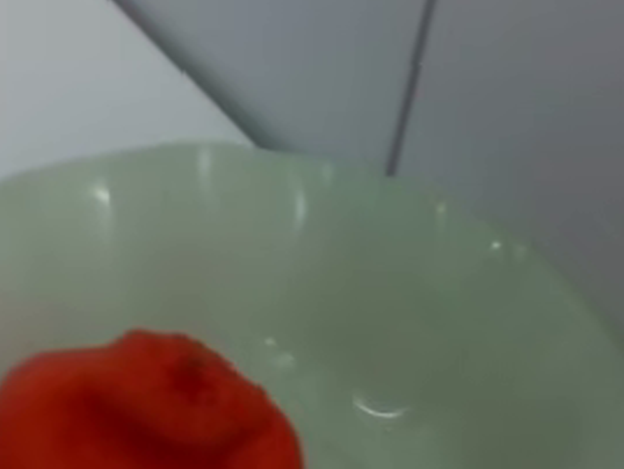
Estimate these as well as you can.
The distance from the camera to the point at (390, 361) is 41.8 centimetres.
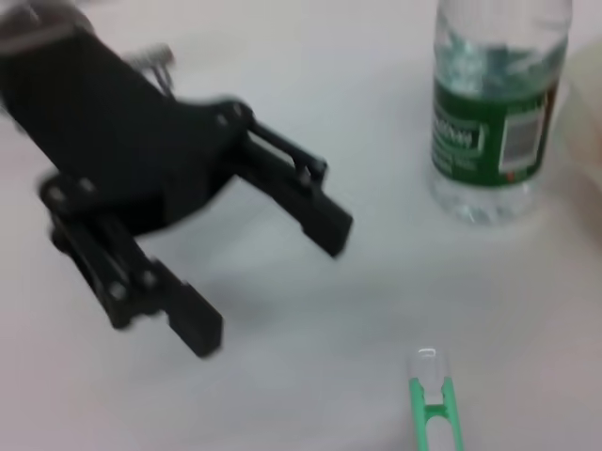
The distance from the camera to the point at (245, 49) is 49.1 centimetres.
